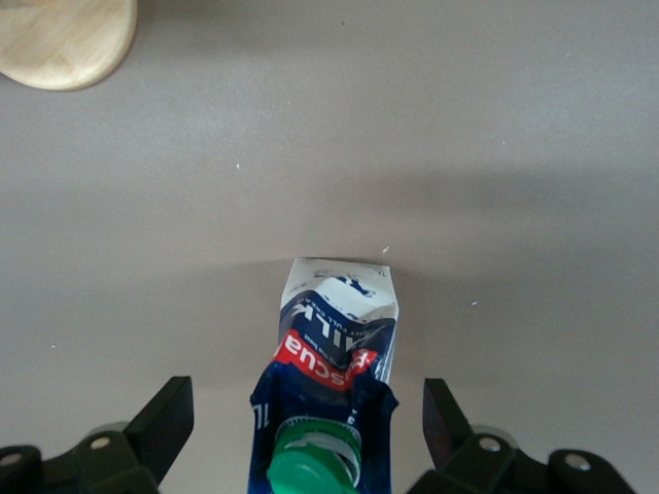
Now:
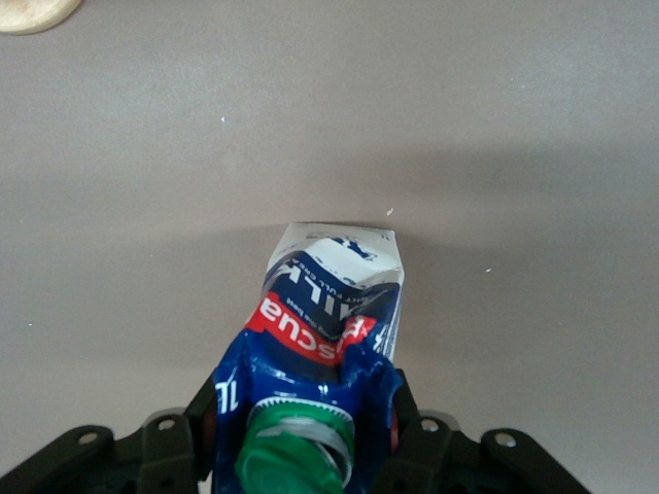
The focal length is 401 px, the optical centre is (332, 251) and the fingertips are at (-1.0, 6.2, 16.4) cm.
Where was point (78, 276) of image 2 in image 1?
[100, 302]
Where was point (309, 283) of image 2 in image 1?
[320, 320]
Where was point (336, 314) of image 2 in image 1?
[342, 346]
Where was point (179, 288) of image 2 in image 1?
[193, 315]
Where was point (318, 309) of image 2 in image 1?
[328, 342]
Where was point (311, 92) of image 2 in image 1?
[317, 143]
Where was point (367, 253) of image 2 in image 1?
[366, 290]
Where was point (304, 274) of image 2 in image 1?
[315, 312]
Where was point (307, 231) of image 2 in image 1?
[313, 268]
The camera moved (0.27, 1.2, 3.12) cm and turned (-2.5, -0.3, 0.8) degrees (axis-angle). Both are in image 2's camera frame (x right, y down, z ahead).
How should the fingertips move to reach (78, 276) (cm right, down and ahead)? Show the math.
Same point in image 1: (100, 302)
Lens distortion: small
With the camera's turn undone = (100, 302) rotated by (2.5, 0.3, -0.8) degrees = (104, 287)
Shift in x = 104 - 78 = 26 px
Pixels from centre = 104 - 332 = -228 px
Depth = (focal length * move right - pixels from centre * move ahead) / shift = (401 * 0.27 - (-228) * 3.12) / 26 = (108.27 - (-711.36)) / 26 = 819.63 / 26 = 31.5 cm
Right of the camera ~ -20.2 cm
Down from the camera ~ 2.0 cm
From the fingertips = (right, down, depth) - fingertips = (-20.2, 2.0, 31.5) - (-1.0, 6.2, 16.4) = (-19.2, -4.2, 15.1) cm
Would closing now pinch that exact spot? no
